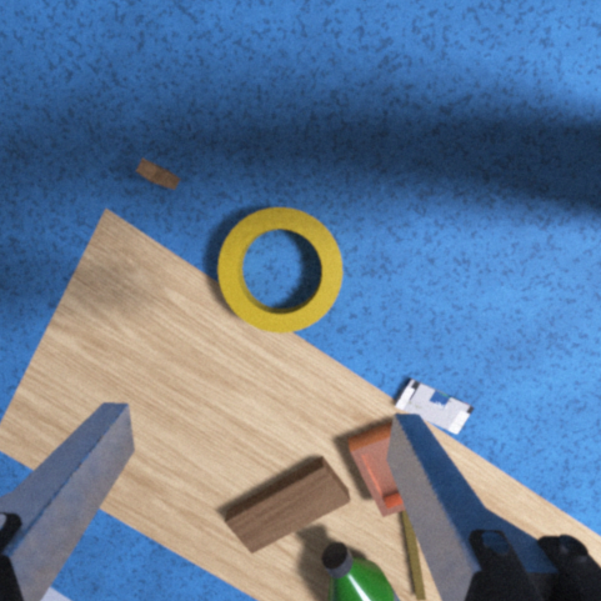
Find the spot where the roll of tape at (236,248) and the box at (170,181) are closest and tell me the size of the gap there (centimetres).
6.8
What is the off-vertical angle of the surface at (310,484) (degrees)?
89
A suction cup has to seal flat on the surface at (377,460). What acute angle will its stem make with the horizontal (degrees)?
90
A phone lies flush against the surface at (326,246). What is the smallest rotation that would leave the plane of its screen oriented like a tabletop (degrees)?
0
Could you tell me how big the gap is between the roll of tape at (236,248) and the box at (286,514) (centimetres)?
15.1
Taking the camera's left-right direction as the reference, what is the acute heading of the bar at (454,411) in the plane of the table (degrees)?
25
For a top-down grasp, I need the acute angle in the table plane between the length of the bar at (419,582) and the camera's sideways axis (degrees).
78
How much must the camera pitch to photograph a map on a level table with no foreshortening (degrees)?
11
